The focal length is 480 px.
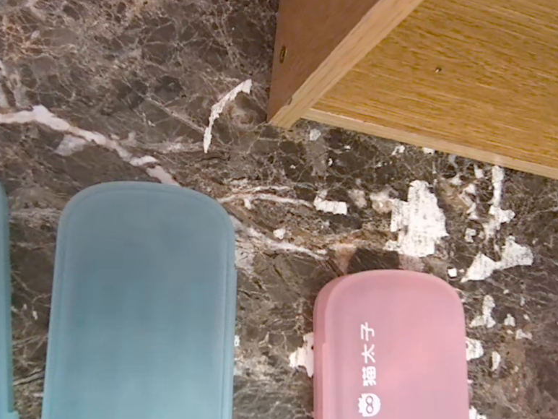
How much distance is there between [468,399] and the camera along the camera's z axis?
258 millimetres

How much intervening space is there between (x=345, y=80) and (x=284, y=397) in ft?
0.47

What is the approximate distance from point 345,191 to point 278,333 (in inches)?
2.99

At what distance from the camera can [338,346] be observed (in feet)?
0.72

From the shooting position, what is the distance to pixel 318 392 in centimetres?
22.0

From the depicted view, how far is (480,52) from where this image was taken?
268 millimetres

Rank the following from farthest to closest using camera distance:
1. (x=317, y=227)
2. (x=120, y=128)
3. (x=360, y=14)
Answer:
(x=317, y=227) → (x=120, y=128) → (x=360, y=14)

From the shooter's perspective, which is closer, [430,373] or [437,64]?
[430,373]

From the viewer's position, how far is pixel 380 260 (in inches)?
9.99

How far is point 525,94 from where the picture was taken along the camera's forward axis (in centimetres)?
27.4

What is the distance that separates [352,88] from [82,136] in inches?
5.00

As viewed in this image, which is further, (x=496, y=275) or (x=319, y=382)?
(x=496, y=275)

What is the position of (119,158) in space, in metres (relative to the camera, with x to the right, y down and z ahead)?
(-0.073, -0.021, 0.217)

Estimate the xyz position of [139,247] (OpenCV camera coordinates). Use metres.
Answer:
(-0.059, 0.015, 0.198)

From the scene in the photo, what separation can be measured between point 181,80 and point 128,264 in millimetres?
89

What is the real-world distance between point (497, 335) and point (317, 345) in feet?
0.36

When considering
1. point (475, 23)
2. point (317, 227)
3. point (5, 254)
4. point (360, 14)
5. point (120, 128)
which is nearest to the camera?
point (360, 14)

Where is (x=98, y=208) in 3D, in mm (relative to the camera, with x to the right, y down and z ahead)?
(-75, 0, 195)

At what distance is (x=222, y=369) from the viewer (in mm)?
203

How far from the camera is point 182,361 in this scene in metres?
0.20

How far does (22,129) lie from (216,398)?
13.7cm

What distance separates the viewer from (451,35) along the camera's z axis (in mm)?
263
